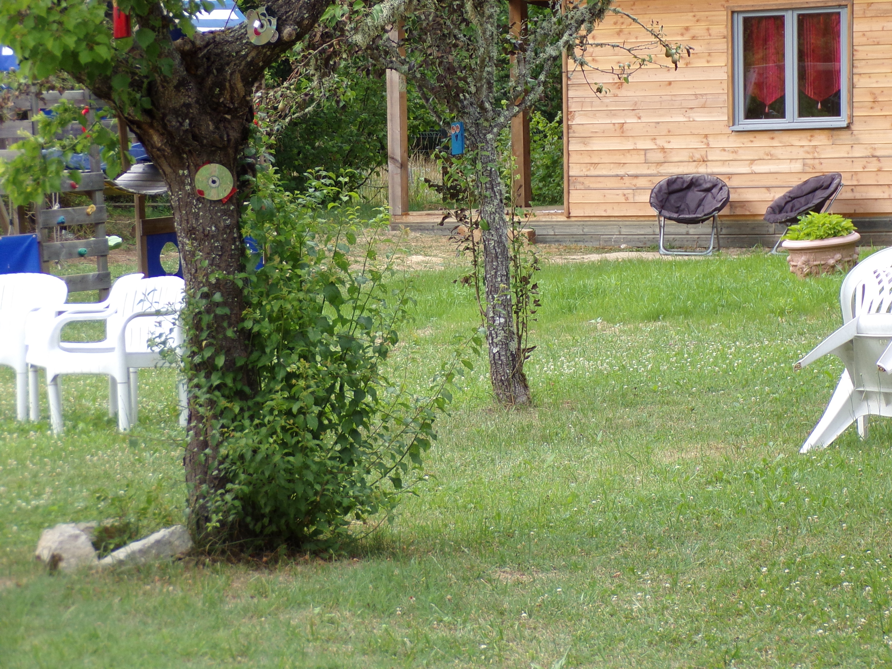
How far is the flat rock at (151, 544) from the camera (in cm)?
1145.0
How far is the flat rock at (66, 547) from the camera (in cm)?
1135.0
